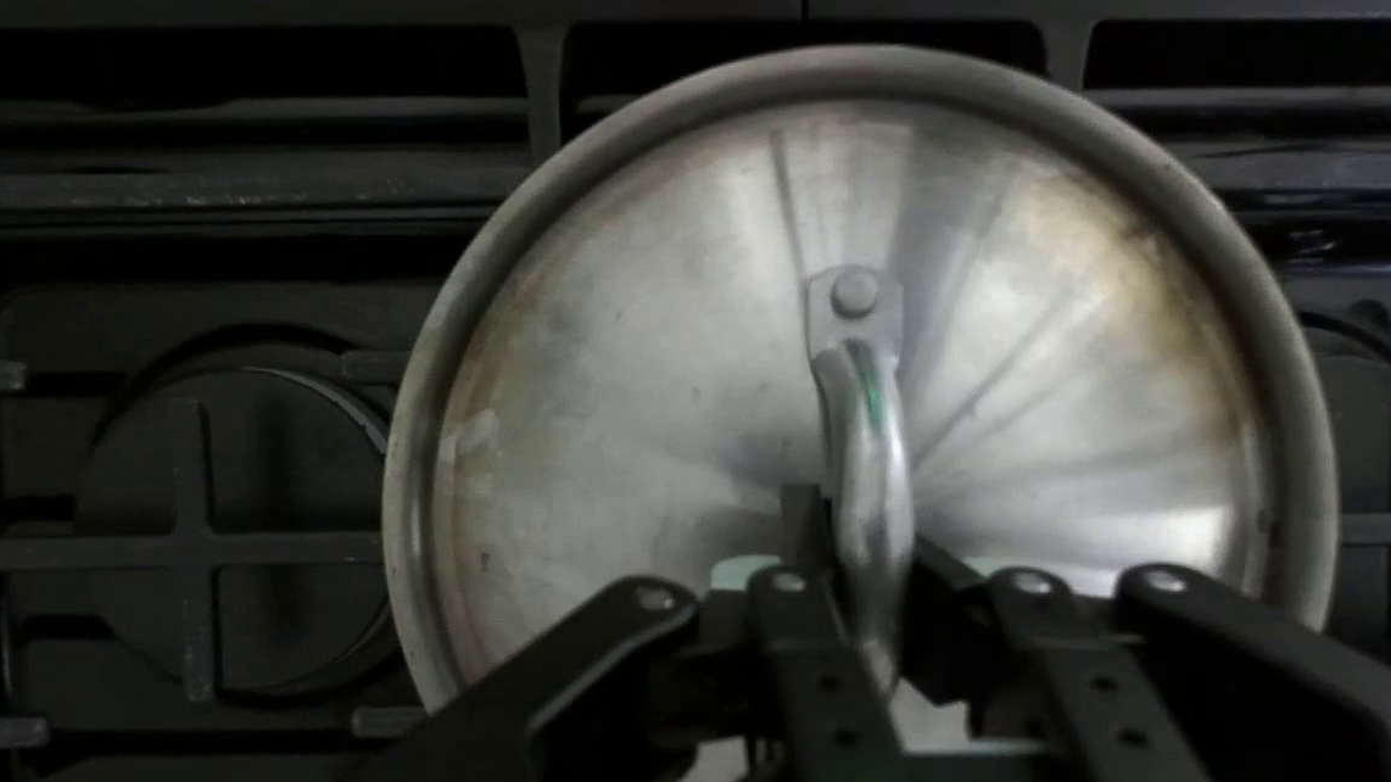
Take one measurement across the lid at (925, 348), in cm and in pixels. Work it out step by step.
True span ~ 17.7 cm
Edges: (400, 396), (1290, 316)
Span in the image = sqrt((1290 - 400)**2 + (396 - 316)**2) = 894 px
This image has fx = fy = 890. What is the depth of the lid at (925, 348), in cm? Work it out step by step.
Distance from the camera = focal length * true span / span in the image = 890 * 17.7 / 894 = 17.6 cm
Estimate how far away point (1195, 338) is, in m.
0.18
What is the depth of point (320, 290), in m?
0.29
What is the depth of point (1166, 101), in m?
0.28
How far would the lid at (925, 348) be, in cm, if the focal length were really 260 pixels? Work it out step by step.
Distance from the camera = focal length * true span / span in the image = 260 * 17.7 / 894 = 5.1 cm
